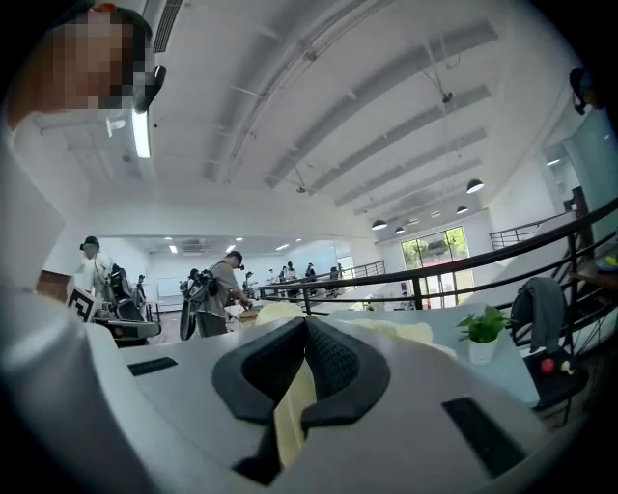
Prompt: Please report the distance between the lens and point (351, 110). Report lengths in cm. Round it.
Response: 193 cm.

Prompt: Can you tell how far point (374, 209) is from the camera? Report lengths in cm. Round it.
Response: Roughly 635 cm from the viewpoint.

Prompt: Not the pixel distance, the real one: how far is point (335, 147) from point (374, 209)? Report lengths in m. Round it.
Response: It comes to 4.14 m.

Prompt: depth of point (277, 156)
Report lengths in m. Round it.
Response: Somewhere near 2.96 m.

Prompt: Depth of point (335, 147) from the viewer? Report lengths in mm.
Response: The camera is 3109 mm from point (335, 147).

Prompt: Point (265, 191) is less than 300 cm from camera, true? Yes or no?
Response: no

